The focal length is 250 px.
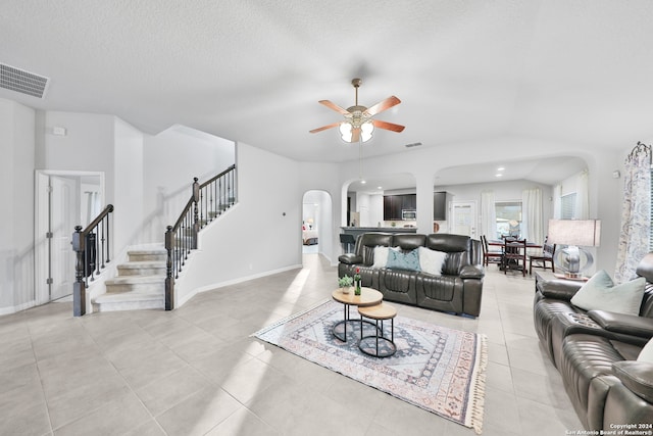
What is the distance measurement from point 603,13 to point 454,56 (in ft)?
3.08

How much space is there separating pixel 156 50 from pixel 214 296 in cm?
347

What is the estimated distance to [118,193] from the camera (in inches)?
162

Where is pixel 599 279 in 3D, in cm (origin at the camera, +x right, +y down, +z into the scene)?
(254, 57, 229)

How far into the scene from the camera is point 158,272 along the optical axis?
4184 mm

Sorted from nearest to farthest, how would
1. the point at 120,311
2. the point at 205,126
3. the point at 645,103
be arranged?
the point at 645,103 → the point at 120,311 → the point at 205,126

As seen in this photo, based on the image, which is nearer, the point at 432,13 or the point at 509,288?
the point at 432,13

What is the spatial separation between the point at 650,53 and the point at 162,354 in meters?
4.85

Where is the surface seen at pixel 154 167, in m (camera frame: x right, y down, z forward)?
(-3.52, -1.03, 5.05)

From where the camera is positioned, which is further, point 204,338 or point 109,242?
point 109,242

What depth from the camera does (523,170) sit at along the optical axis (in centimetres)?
667

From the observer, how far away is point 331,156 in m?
6.30

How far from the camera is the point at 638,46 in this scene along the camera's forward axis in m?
1.83

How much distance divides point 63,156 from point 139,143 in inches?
43.6

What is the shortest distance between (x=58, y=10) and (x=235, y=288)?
160 inches

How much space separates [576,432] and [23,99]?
6640mm

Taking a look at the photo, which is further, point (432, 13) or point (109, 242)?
point (109, 242)

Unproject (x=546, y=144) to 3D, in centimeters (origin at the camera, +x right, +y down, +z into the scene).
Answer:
(380, -127, 425)

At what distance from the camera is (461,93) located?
303 centimetres

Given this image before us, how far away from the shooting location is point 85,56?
2.42m

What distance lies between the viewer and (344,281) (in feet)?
9.26

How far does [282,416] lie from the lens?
166 cm

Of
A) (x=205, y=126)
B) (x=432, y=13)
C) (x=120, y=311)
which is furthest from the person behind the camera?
(x=205, y=126)
